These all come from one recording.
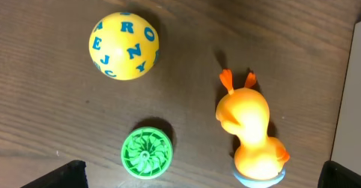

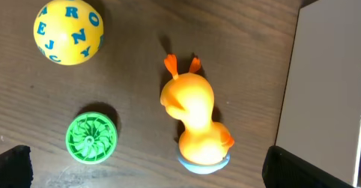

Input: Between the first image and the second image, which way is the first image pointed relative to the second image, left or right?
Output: Left.
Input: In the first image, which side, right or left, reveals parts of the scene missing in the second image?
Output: Left.
